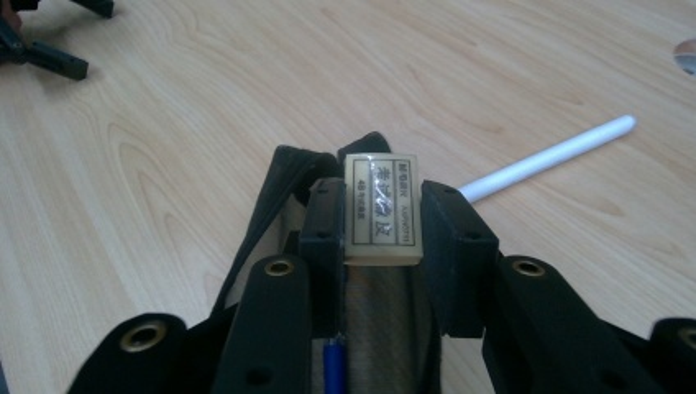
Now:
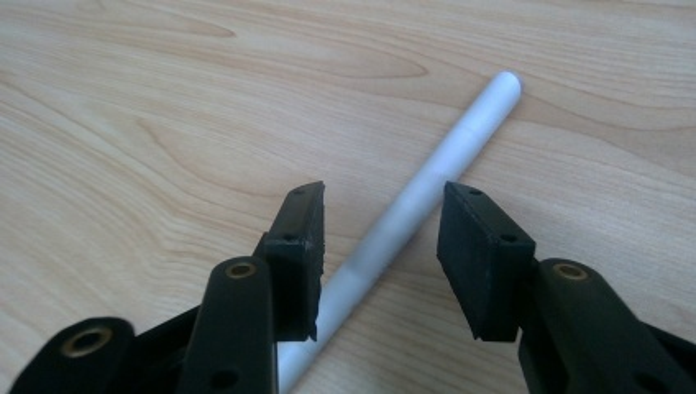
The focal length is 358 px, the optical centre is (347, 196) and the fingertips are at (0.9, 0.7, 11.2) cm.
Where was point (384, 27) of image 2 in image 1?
[566, 74]
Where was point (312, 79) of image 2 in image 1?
[516, 84]
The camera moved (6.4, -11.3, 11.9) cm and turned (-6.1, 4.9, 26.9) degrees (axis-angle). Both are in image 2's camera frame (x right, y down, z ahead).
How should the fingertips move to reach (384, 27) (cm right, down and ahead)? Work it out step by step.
Same point in image 1: (566, 74)
Lens distortion: small
Corrected for the turn = (566, 74) rotated by (6.1, -4.9, -26.9) degrees = (450, -45)
Parallax in y = -45 - 27 = -72 px
Pixels from centre = -45 - 196 = -241 px
Depth = (focal length * move down - pixels from centre * move ahead) / parallax = (358 * (-11.3) - (-241) * 11.9) / (-72) = (-4045.4 - (-2867.9)) / (-72) = -1177.5 / (-72) = 16.4 cm
Right of the camera = (x - centre x) * depth / focal length = (384 - 347) * 16.4 / 358 = 1.7 cm
Down from the camera = (y - centre y) * depth / focal length = (27 - 196) * 16.4 / 358 = -7.7 cm
From the fingertips = (right, down, depth) - fingertips = (1.7, -7.7, 16.4) - (0.9, 0.7, 11.2) = (0.8, -8.4, 5.2) cm
Would the fingertips close on that exact spot? no
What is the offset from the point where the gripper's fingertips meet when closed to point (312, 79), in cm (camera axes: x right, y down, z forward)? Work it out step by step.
Same point in image 1: (516, 84)
Lens distortion: small
Corrected for the turn = (516, 84) rotated by (6.1, -4.9, -26.9) degrees = (410, -14)
Parallax in x = 410 - 312 = 98 px
Pixels from centre = 410 - 347 = 63 px
Depth = (focal length * move right - pixels from centre * move ahead) / parallax = (358 * 6.4 - 63 * 11.9) / 98 = (2291.2 - 749.7) / 98 = 1541.5 / 98 = 15.7 cm
Right of the camera = (x - centre x) * depth / focal length = (312 - 347) * 15.7 / 358 = -1.5 cm
Down from the camera = (y - centre y) * depth / focal length = (79 - 196) * 15.7 / 358 = -5.1 cm
From the fingertips = (right, down, depth) - fingertips = (-1.5, -5.1, 15.7) - (0.9, 0.7, 11.2) = (-2.4, -5.8, 4.5) cm
Would the fingertips close on that exact spot? no
